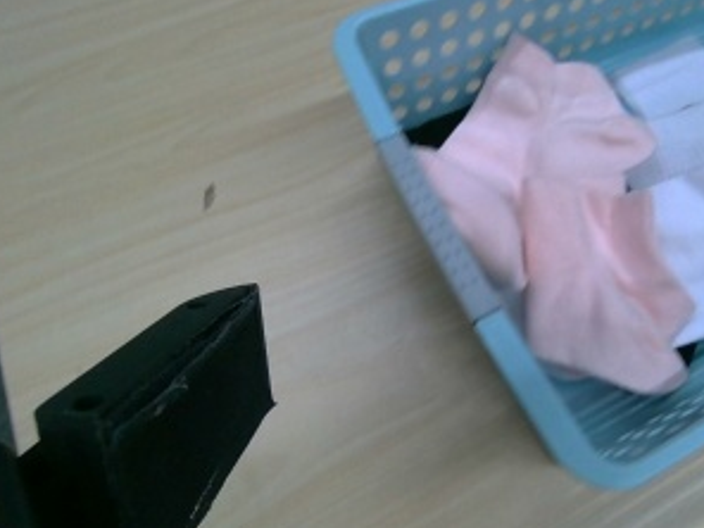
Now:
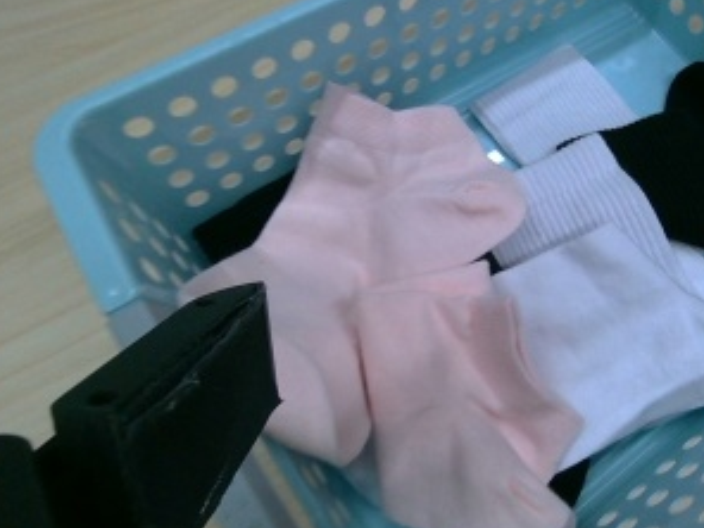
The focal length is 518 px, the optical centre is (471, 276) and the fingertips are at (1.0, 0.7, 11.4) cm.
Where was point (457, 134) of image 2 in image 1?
[602, 88]
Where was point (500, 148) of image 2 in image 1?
[629, 109]
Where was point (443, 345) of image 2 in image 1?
[589, 225]
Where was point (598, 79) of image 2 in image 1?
out of view
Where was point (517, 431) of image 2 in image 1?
[640, 305]
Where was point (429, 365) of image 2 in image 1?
[579, 234]
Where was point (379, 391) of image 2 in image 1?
[535, 251]
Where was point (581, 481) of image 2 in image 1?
[690, 354]
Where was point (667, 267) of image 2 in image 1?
out of view
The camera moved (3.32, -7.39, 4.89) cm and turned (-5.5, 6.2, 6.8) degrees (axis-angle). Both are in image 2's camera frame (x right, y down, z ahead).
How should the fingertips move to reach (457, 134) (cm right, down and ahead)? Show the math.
Same point in image 1: (602, 88)
Lens distortion: small
Without the rotation = (602, 88) rotated by (5.5, -6.2, -6.8) degrees = (522, 22)
Shift in y = 22 - 134 = -112 px
Pixels from centre = 22 - 276 = -254 px
Depth = (focal length × move down - pixels from centre × move ahead) / shift = (518 × (-7.39) - (-254) × 4.89) / (-112) = (-3828.02 - (-1242.06)) / (-112) = -2585.96 / (-112) = 23.1 cm
Right of the camera = (x - centre x) × depth / focal length = (457 - 471) × 23.1 / 518 = -0.6 cm
Down from the camera = (y - centre y) × depth / focal length = (134 - 276) × 23.1 / 518 = -6.3 cm
From the fingertips = (right, down, depth) - fingertips = (-0.6, -6.3, 23.1) - (1.0, 0.7, 11.4) = (-1.6, -7.0, 11.7) cm
If I closed now, would that point be between the fingertips? no
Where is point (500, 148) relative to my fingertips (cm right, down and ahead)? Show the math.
Same point in image 1: (629, 109)
Lens distortion: small
Without the rotation = (629, 109) rotated by (5.5, -6.2, -6.8) degrees = (550, 43)
Shift in y = 43 - 148 = -105 px
Pixels from centre = 43 - 276 = -233 px
Depth = (focal length × move down - pixels from centre × move ahead) / shift = (518 × (-7.39) - (-233) × 4.89) / (-105) = (-3828.02 - (-1139.37)) / (-105) = -2688.65 / (-105) = 25.6 cm
Right of the camera = (x - centre x) × depth / focal length = (500 - 471) × 25.6 / 518 = 1.4 cm
Down from the camera = (y - centre y) × depth / focal length = (148 - 276) × 25.6 / 518 = -6.3 cm
From the fingertips = (right, down, depth) - fingertips = (1.4, -6.3, 25.6) - (1.0, 0.7, 11.4) = (0.4, -7.0, 14.2) cm
If I closed now, would that point be between the fingertips? no
